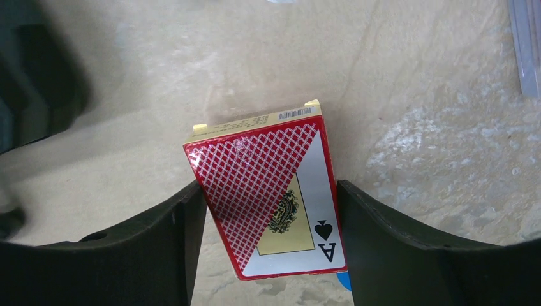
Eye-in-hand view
> Is point (1, 164) located more distant from the camera compared to point (422, 84)? Answer yes or no.
yes
> Which one's nearer, point (110, 61) or point (445, 22)?
point (445, 22)
> How far from the camera would you say point (122, 64) is?
6 inches
> How far are point (115, 276) and point (1, 164) from each other?
7 inches
